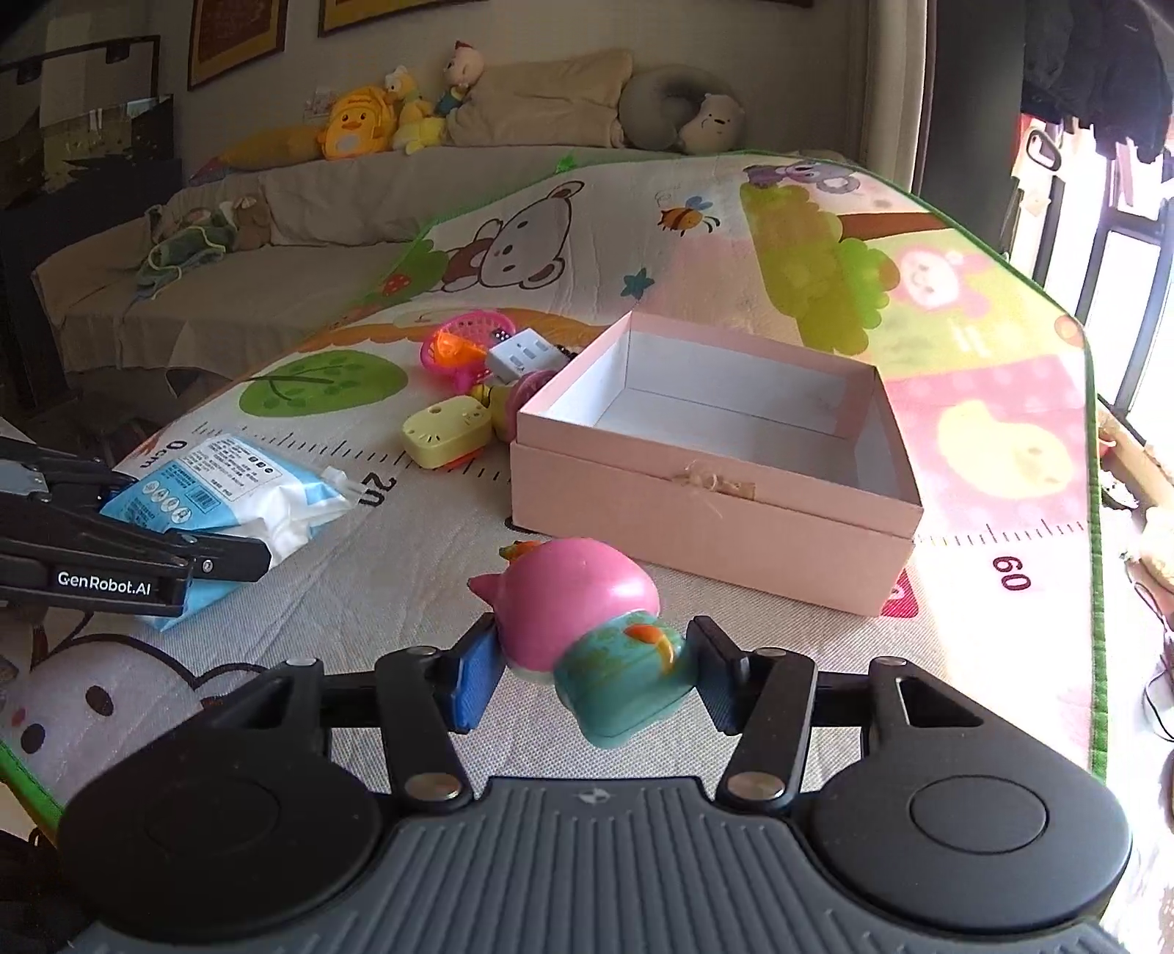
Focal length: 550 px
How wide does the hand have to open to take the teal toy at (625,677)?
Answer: The estimated width of the teal toy at (625,677) is 1.2 in.
